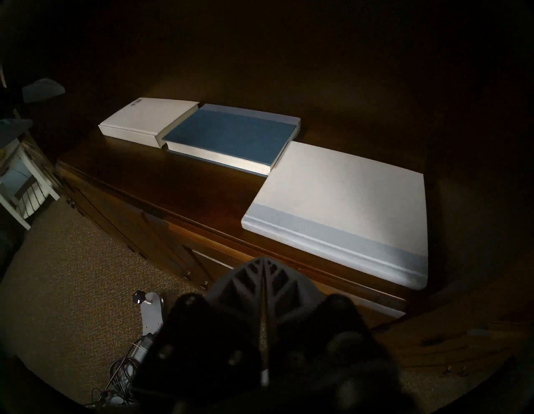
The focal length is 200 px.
Input: If a cloth is pulled across the picture starting from the left edge, which gets covered first: the larger white book at pixel (351, 210) or the smaller white book at pixel (145, 120)?
Output: the smaller white book
Input: If a box is put right beside the larger white book at pixel (351, 210) on its right-hand side in the picture, is it horizontally closer to the blue book at pixel (247, 140) than the larger white book at pixel (351, 210) is?
Output: no
Input: In a horizontally flipped copy of this photo, is the smaller white book at pixel (145, 120) to the left or right of the blue book at pixel (247, 140)?
Output: right
